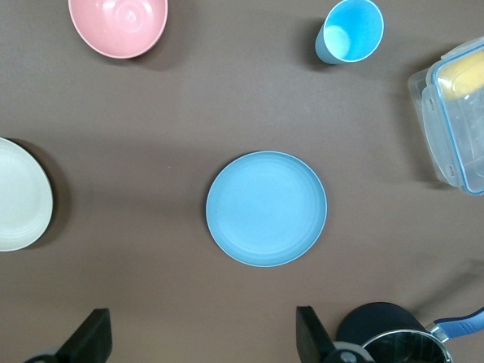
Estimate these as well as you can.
Along where the gripper points, the separation between its tips and the light blue plate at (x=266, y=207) is 0.380m.
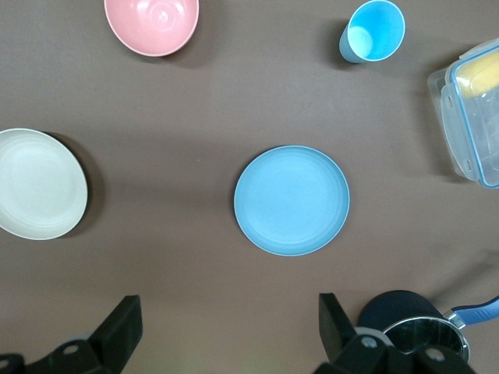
Along where the gripper points, the separation between its tips and the blue plate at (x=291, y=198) is 0.381m.
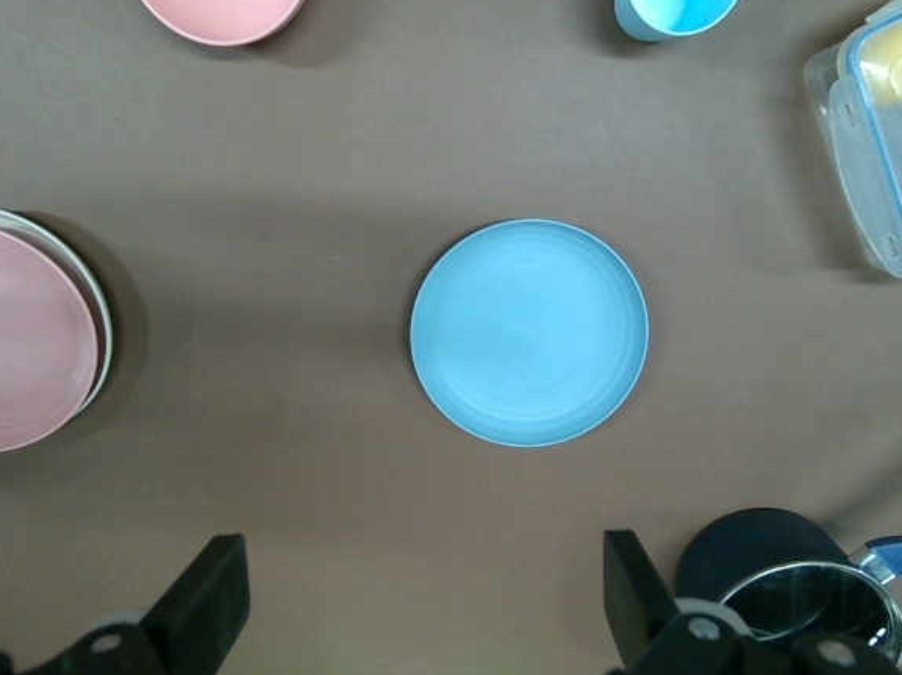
Along where the gripper points, the separation between its tips and the blue plate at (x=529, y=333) is 0.369m.
